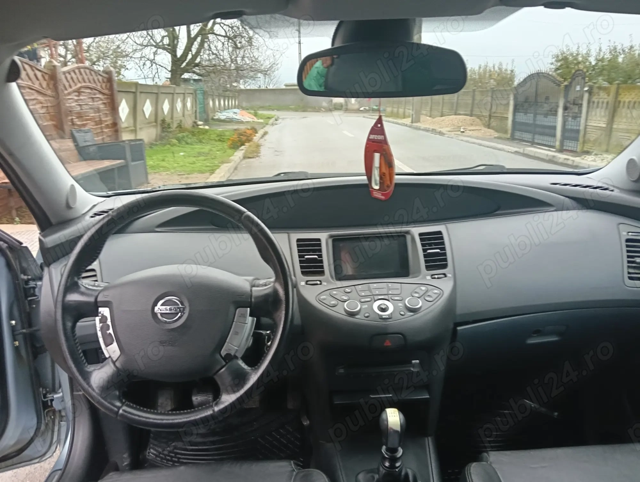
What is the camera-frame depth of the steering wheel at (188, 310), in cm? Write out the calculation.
Edges: (166, 190), (166, 430)
Actual size parallel to the image plane ≈ 40.1 cm
Size in pixels = 430 - 190 = 240 px
Focal length ≈ 500 px
Distance = focal length * actual size / size in pixels = 500 * 40.1 / 240 = 83.5 cm
